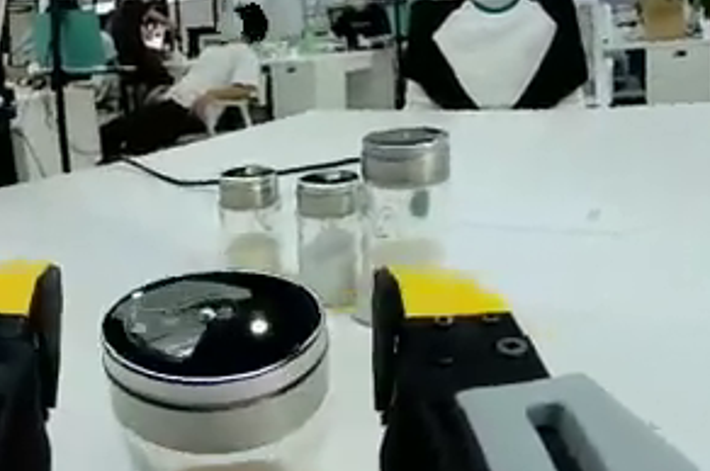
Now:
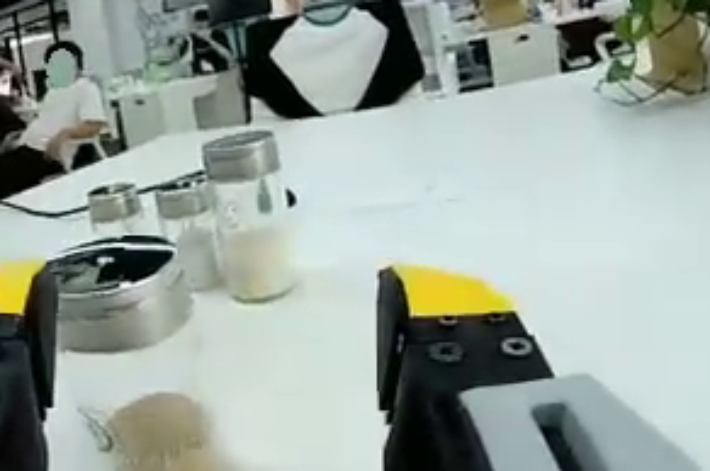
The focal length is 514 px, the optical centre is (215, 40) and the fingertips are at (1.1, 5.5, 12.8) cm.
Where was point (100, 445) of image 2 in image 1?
out of view
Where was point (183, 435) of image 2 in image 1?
out of view
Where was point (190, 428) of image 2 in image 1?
out of view
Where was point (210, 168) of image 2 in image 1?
[368, 165]
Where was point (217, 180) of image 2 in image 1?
[376, 183]
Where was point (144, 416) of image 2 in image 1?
out of view
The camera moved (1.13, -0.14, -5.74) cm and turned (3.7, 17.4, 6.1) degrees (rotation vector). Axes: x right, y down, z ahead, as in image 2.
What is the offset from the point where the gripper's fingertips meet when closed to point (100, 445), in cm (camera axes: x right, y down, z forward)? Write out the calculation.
In image 1: out of view, so can't triangulate
Depth by eye ≈ 13.9 cm
Right of the camera ≈ -4.1 cm
Down from the camera ≈ 14.7 cm
Offset = (right, down, depth) - fingertips = (-4.1, 14.7, 13.9) - (1.1, 5.5, 12.8) = (-5.2, 9.2, 1.1) cm
Between the fingers? no
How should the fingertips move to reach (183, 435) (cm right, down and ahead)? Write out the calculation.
In image 1: out of view, so can't triangulate
Depth by eye ≈ 14.3 cm
Right of the camera ≈ -1.2 cm
Down from the camera ≈ 14.1 cm
Offset = (right, down, depth) - fingertips = (-1.2, 14.1, 14.3) - (1.1, 5.5, 12.8) = (-2.3, 8.6, 1.5) cm
Between the fingers? no
